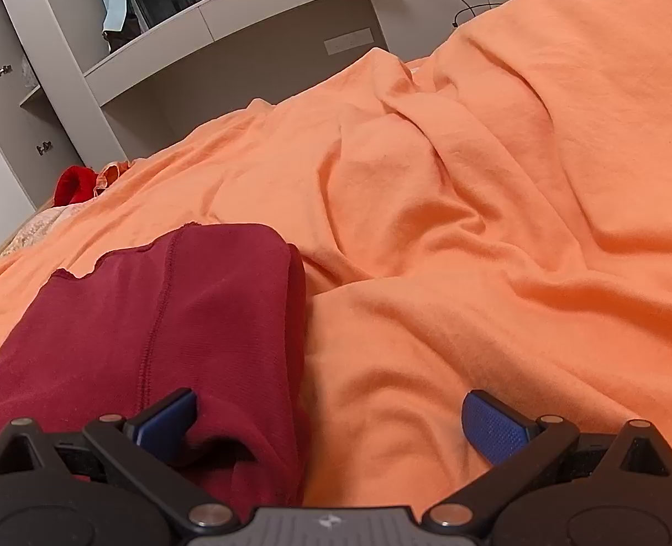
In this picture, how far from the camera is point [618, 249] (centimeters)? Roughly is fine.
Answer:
18 centimeters
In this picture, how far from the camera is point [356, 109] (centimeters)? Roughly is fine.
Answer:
40 centimeters
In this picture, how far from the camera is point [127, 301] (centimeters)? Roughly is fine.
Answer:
19 centimeters
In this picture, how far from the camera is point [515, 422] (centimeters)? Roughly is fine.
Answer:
9 centimeters
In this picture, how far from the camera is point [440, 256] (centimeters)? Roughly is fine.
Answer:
23 centimeters
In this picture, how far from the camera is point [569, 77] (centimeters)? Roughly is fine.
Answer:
24 centimeters
